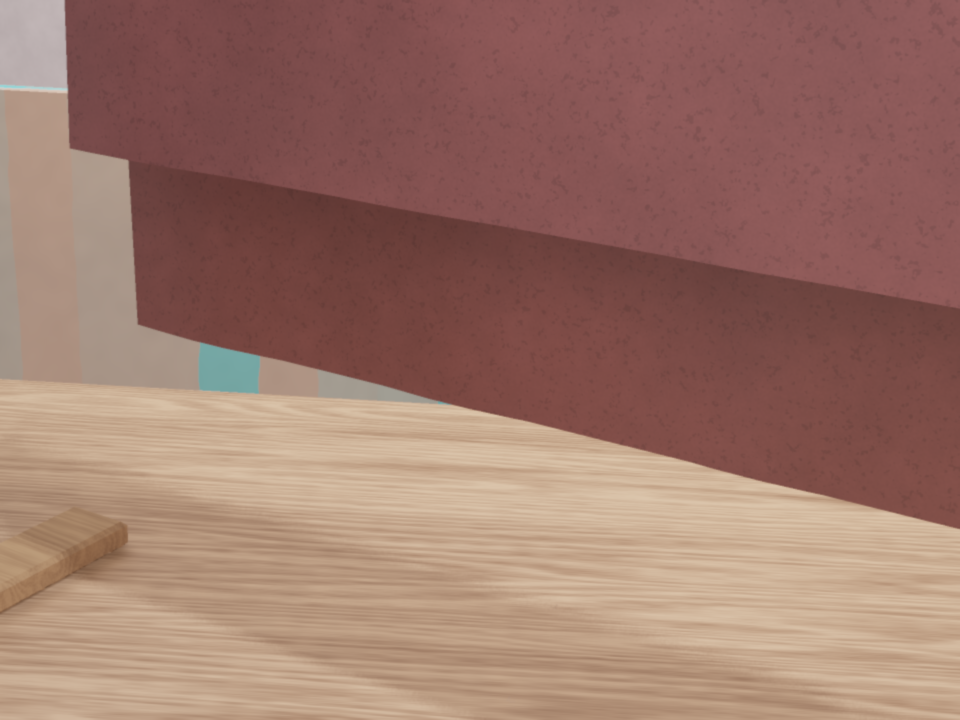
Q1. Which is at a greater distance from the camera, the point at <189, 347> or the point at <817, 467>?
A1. The farther one is the point at <189, 347>.

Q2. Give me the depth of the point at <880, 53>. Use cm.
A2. The camera is 30.3 centimetres from the point at <880, 53>.

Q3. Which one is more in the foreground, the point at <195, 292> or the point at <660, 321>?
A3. The point at <660, 321> is nearer.

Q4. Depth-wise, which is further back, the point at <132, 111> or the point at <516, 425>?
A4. The point at <516, 425>, it's more distant.

